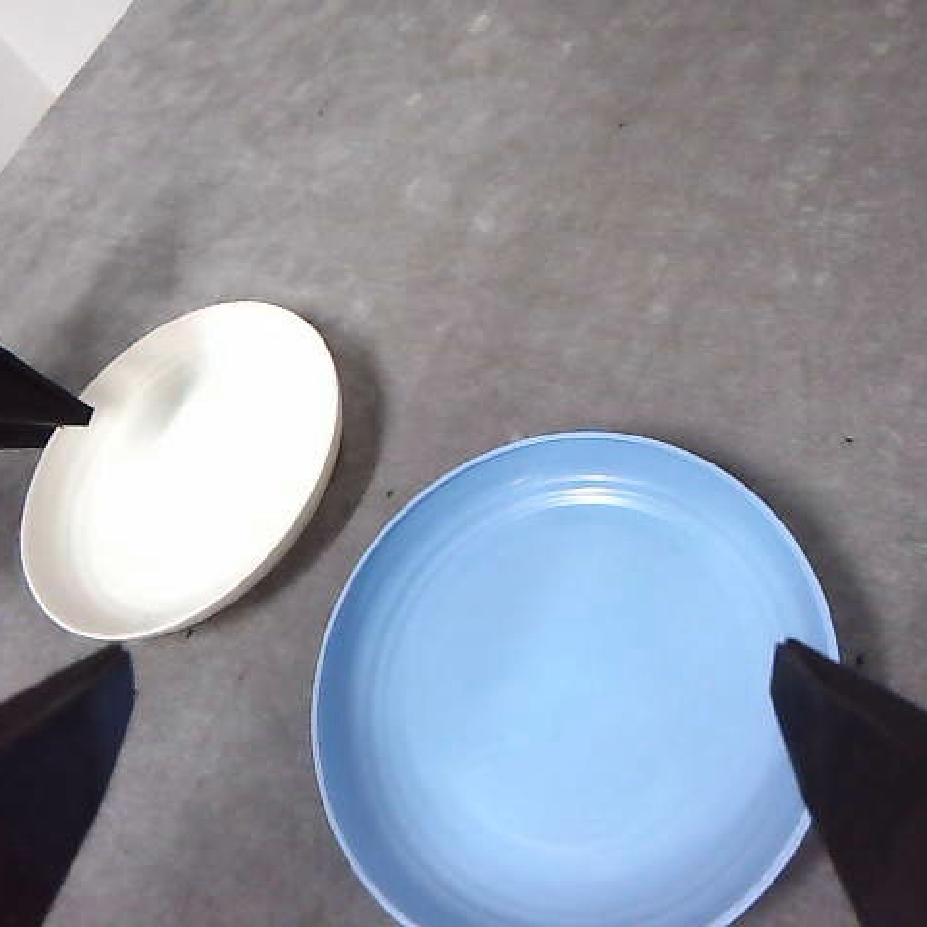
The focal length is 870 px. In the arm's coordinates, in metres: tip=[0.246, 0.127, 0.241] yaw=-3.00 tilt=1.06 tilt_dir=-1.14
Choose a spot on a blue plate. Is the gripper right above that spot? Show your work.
Blue plate: at (549, 748)
Going straight down, the gripper lands at: (736, 893)
Error right in the picture ≈ -0.061 m
Error up in the picture ≈ 0.053 m
Picture right, in the arm's axes = (cos(yaw), sin(yaw)) = (cos(-3.00), sin(-3.00)) = (-0.990, -0.141)
Picture up, in the arm's axes = (-sin(yaw), cos(yaw)) = (0.141, -0.990)
Move = error right * picture right + error up * picture up = -0.061 * (-0.990, -0.141) + 0.053 * (0.141, -0.990) = (0.068, -0.044) m
Target = tip + move = (0.246, 0.127) + (0.068, -0.044) = (0.314, 0.083) m
Distance to move = sqrt(0.068^2 + (-0.044)^2) = 0.081 m
Lined up (within 0.02 m)? 0.081 >= 0.02, so no
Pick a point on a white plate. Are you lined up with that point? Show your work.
White plate: at (163, 506)
Going straight down, the gripper lands at: (736, 893)
Error right in the picture ≈ -0.266 m
Error up in the picture ≈ 0.204 m
Picture right, in the arm's axes = (cos(yaw), sin(yaw)) = (cos(-3.00), sin(-3.00)) = (-0.990, -0.141)
Picture up, in the arm's axes = (-sin(yaw), cos(yaw)) = (0.141, -0.990)
Move = error right * picture right + error up * picture up = -0.266 * (-0.990, -0.141) + 0.204 * (0.141, -0.990) = (0.292, -0.164) m
Target = tip + move = (0.246, 0.127) + (0.292, -0.164) = (0.538, -0.037) m
Distance to move = sqrt(0.292^2 + (-0.164)^2) = 0.335 m
Lined up (within 0.02 m)? 0.335 >= 0.02, so no
